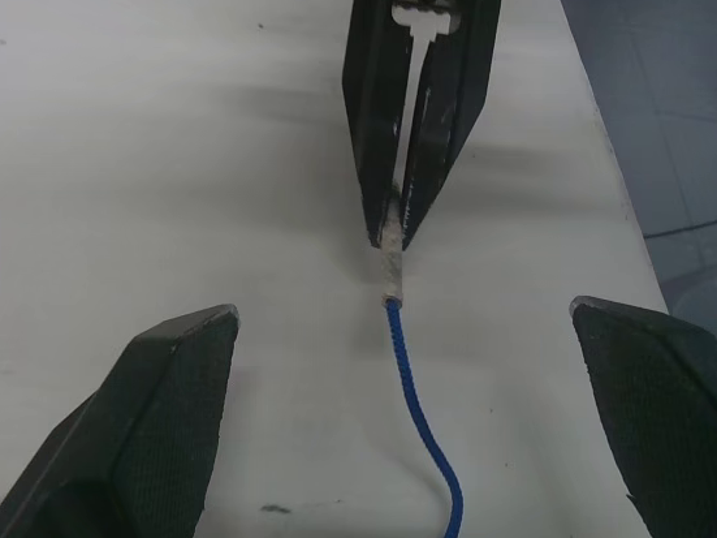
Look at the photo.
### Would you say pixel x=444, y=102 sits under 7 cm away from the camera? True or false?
false

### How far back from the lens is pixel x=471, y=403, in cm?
about 12.2 cm

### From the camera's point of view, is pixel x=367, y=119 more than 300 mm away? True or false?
false

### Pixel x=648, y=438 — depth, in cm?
about 7.5 cm

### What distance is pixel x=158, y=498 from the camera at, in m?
about 0.066 m

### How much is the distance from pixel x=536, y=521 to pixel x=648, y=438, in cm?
about 4.3 cm

